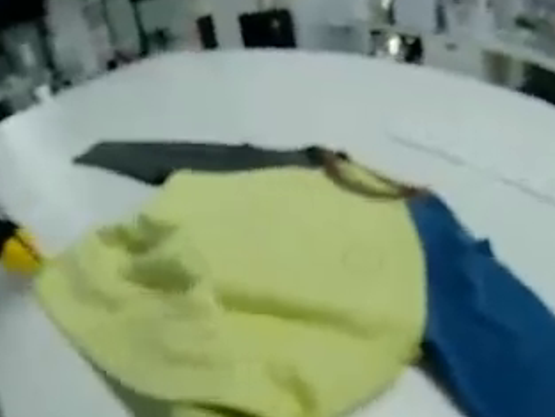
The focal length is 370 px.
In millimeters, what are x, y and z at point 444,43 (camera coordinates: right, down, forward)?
(1060, -1095, 2051)

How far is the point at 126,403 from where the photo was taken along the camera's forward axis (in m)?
0.209

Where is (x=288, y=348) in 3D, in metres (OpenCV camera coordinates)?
(0.008, 0.094, 0.238)

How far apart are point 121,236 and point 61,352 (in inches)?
5.48

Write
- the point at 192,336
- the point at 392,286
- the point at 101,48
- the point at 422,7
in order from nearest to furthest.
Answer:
the point at 192,336 < the point at 392,286 < the point at 422,7 < the point at 101,48

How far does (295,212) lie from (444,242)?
150 mm

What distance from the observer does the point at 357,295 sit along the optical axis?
27.5 cm

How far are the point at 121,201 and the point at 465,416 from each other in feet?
1.440

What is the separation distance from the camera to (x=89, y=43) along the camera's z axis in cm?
480.1

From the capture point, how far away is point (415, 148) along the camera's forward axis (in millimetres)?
512

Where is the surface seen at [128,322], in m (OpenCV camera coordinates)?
(-0.118, 0.088, 0.268)

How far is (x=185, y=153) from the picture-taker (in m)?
0.548

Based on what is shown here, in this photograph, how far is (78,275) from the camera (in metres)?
0.321

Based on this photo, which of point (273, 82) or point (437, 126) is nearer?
point (437, 126)

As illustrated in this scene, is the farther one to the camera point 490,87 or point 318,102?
point 490,87

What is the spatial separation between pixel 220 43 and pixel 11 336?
3376 mm

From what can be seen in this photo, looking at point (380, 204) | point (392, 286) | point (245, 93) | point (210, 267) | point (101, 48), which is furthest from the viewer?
point (101, 48)

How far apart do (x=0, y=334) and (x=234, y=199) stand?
28.5 centimetres

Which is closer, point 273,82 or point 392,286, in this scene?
point 392,286

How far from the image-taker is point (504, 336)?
231 millimetres

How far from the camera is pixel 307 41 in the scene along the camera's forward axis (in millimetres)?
2735

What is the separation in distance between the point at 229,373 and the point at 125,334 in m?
0.098

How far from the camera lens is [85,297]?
29.9cm
